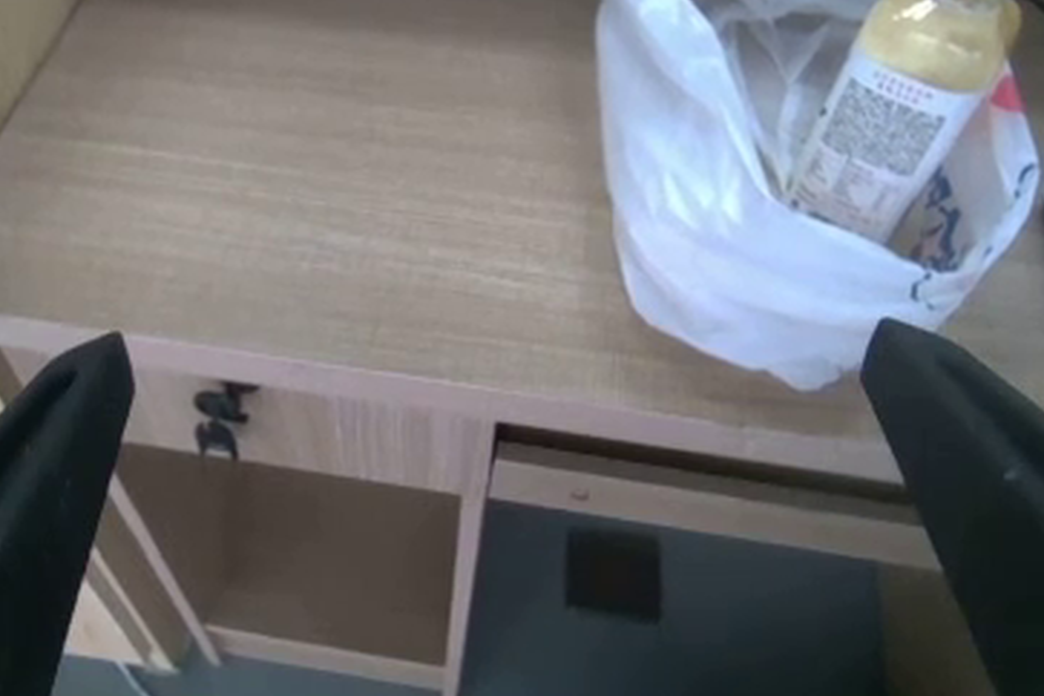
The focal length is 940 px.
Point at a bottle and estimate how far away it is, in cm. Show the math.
Location: (939, 33)
Edges: (858, 35), (981, 97)
Size in the image = sqrt((981 - 858)**2 + (97 - 35)**2) = 138 px
Actual size ~ 5.9 cm
Depth = focal length * actual size / size in the image = 940 * 5.9 / 138 = 40.2 cm
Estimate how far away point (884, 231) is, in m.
0.465
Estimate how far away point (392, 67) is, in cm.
58.1
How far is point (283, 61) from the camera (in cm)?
58.1
